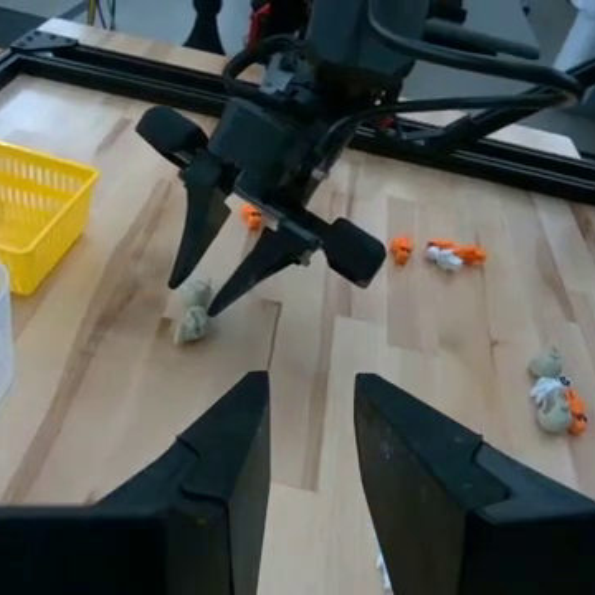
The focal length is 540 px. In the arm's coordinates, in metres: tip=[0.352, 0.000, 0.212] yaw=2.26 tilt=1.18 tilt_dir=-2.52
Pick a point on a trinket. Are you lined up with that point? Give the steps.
Trinket: pixel (192, 314)
Spot straight below the gripper: below the picture
Gap right in the picture: about -0.033 m
Gap up in the picture: about 0.212 m
Picture right, in the arm's axes = (cos(yaw), sin(yaw)) = (cos(2.26), sin(2.26)) = (-0.636, 0.772)
Picture up, in the arm's axes = (-sin(yaw), cos(yaw)) = (-0.772, -0.636)
Move = gap right * picture right + gap up * picture up = -0.033 * (-0.636, 0.772) + 0.212 * (-0.772, -0.636) = (-0.143, -0.160) m
Target = tip + move = (0.352, 0.000) + (-0.143, -0.160) = (0.209, -0.160) m
Length of the move = sqrt((-0.143)^2 + (-0.160)^2) = 0.215 m
Lined up (within 0.02 m)? 0.215 >= 0.02, so no
